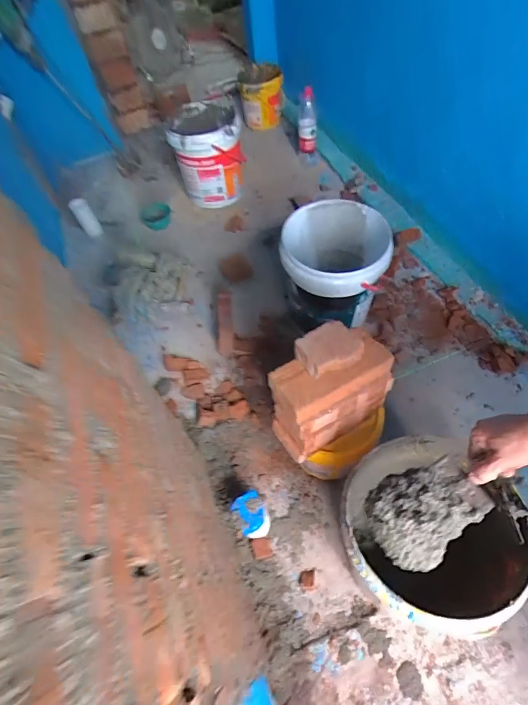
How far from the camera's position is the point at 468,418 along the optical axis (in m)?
1.115

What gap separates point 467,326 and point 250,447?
836 millimetres

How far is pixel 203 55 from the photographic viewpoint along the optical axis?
2.279 m

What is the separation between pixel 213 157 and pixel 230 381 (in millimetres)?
942

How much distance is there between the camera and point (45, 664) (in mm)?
196

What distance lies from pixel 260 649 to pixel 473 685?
1.456 feet

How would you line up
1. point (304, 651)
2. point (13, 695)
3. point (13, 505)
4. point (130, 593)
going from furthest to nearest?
point (304, 651) > point (130, 593) > point (13, 505) > point (13, 695)

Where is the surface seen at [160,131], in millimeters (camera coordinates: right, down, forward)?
(-572, -1226, 2075)

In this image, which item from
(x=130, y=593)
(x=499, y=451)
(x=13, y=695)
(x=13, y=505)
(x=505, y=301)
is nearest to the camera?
(x=13, y=695)

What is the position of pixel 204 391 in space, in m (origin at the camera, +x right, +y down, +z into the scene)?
(-0.194, 0.129, 1.220)

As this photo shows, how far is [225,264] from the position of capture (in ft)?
4.420

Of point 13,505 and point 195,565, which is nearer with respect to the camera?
point 13,505

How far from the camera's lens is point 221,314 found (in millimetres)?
1262

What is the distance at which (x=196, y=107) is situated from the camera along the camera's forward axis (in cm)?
155.6

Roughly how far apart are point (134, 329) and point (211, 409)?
42.6 centimetres

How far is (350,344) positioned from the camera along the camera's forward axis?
69.6 centimetres

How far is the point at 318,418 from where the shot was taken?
0.700m

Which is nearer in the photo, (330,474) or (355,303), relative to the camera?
(330,474)

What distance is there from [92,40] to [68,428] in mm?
1936

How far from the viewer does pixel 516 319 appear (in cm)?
125.0

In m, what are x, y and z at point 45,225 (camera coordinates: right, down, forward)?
(-0.968, -0.562, 1.662)

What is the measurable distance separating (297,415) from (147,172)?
1.660 meters

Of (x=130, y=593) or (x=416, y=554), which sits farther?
(x=416, y=554)
